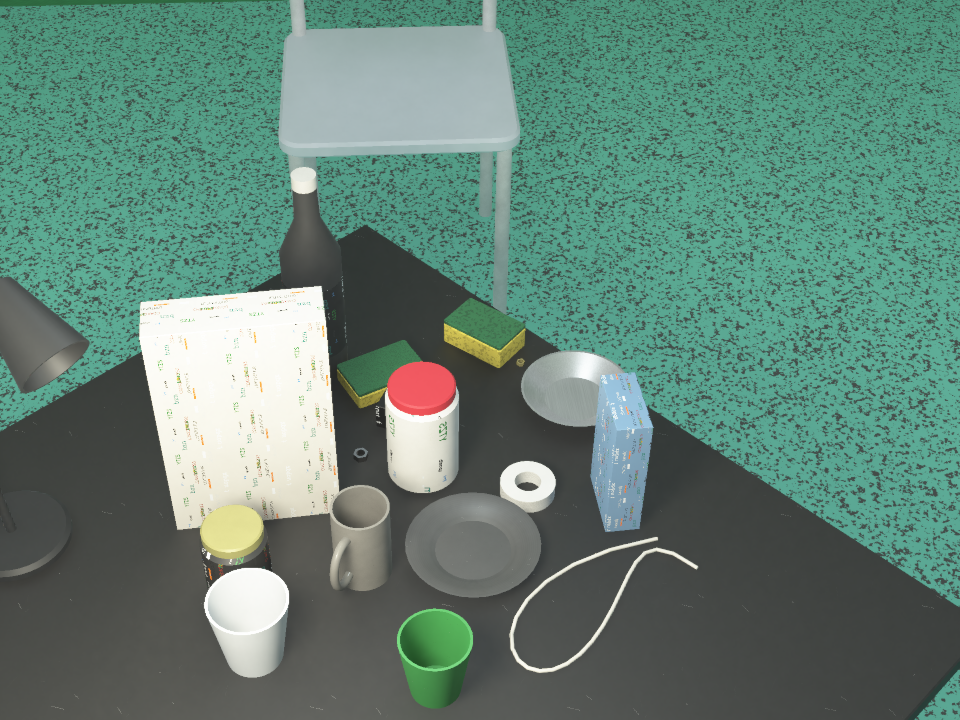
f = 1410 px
- far object the box at <621, 451> vs pixel <836, 507>: pixel <836, 507>
- measured depth of pixel <915, 259>: 3.04 metres
- the sponge at <374, 371> depth (from camera): 1.81 metres
- estimated depth of the jar at <422, 427>: 1.61 metres
- pixel <629, 431> or pixel <34, 7> farther away: pixel <34, 7>
- viewer distance to pixel <350, 420>: 1.78 metres
- sensor-to-pixel <259, 296> distance: 1.49 metres
